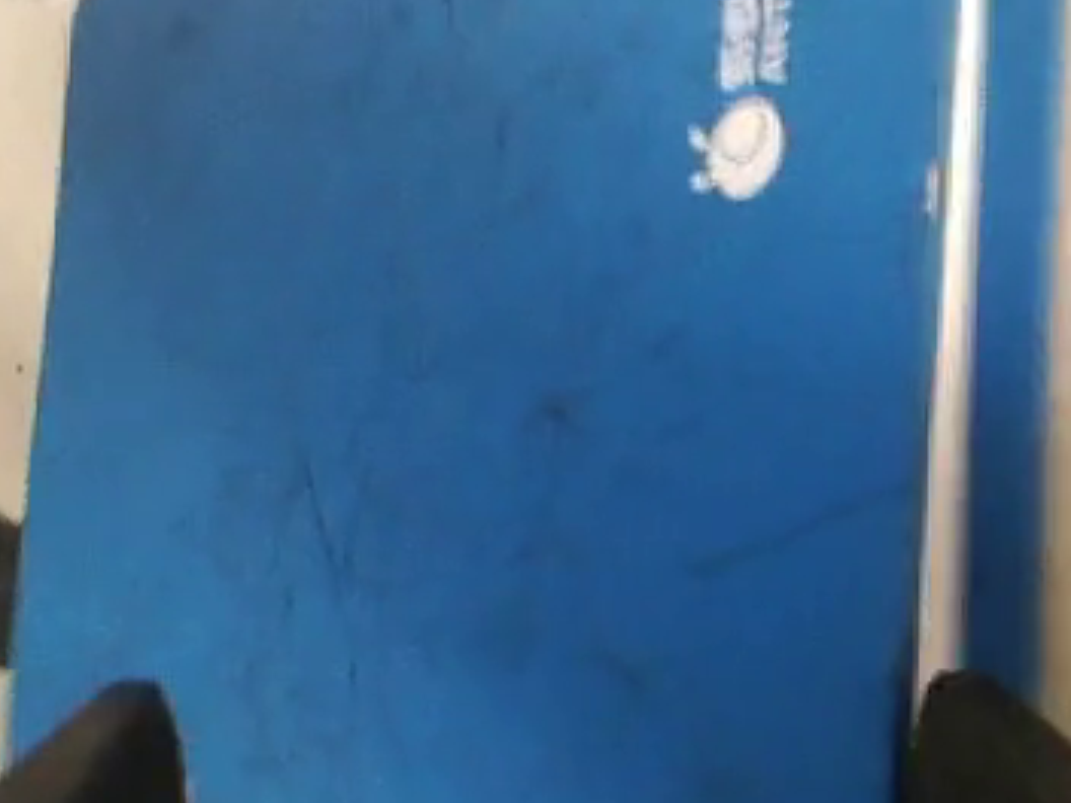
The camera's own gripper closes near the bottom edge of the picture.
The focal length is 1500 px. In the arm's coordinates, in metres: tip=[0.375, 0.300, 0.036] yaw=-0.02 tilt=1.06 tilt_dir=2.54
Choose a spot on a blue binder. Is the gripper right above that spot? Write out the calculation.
Blue binder: pixel (485, 442)
Going straight down, the gripper lands at: (650, 777)
Error right in the picture ≈ -0.023 m
Error up in the picture ≈ 0.031 m
Picture right, in the arm's axes = (cos(yaw), sin(yaw)) = (cos(-0.02), sin(-0.02)) = (1.000, -0.020)
Picture up, in the arm's axes = (-sin(yaw), cos(yaw)) = (0.020, 1.000)
Move = error right × picture right + error up × picture up = -0.023 × (1.000, -0.020) + 0.031 × (0.020, 1.000) = (-0.022, 0.031) m
Target = tip + move = (0.375, 0.300) + (-0.022, 0.031) = (0.353, 0.331) m
Distance to move = √((-0.022)² + 0.031²) = 0.038 m
Lined up (within 0.02 m)? 0.038 ≥ 0.02, so no
